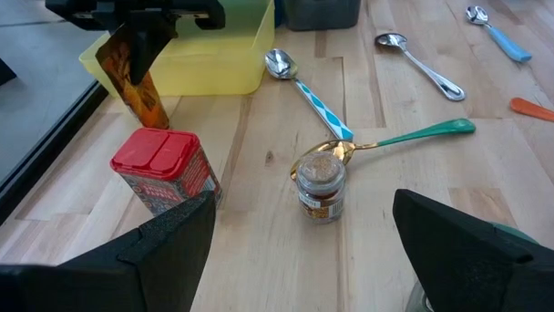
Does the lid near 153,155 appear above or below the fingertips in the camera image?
above
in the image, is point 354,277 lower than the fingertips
yes
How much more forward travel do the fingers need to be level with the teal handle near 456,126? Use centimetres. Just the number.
19.7
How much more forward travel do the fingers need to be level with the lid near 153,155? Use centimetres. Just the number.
11.8
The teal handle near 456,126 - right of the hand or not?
yes
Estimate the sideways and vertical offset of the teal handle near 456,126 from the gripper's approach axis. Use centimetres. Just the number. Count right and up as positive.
17.3, -2.4
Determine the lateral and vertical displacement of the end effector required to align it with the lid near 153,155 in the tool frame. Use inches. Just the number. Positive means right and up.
-4.3, -1.1
